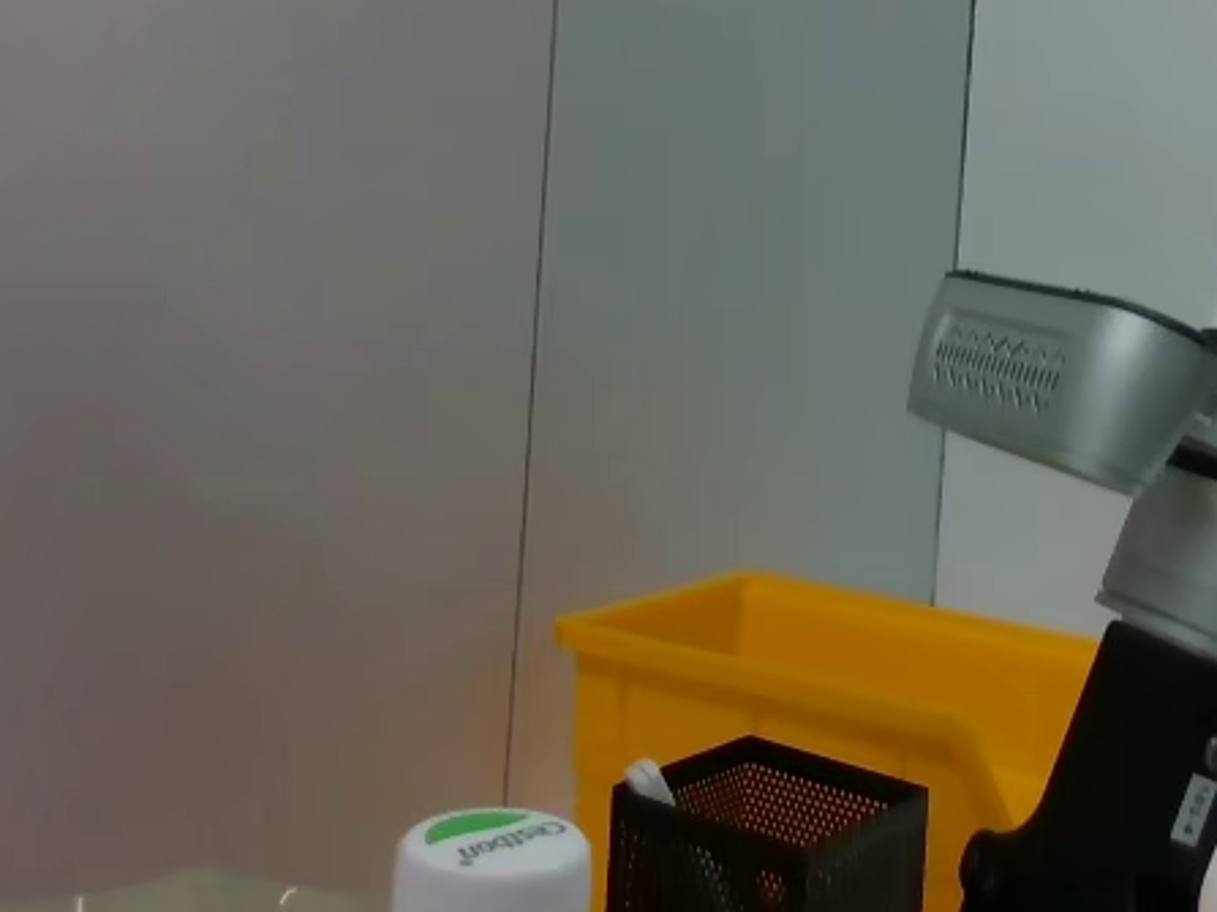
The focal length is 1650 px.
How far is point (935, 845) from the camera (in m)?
0.58
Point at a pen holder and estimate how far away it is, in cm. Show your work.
Location: (815, 809)
Opposite edges: (611, 824), (924, 824)
Size in the image = 924 − 611 = 313 px
Actual size ≈ 9.6 cm
Distance from the camera = focal length × actual size / size in the image = 1650 × 9.6 / 313 = 50.6 cm
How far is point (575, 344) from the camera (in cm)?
74.0
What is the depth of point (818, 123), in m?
0.90
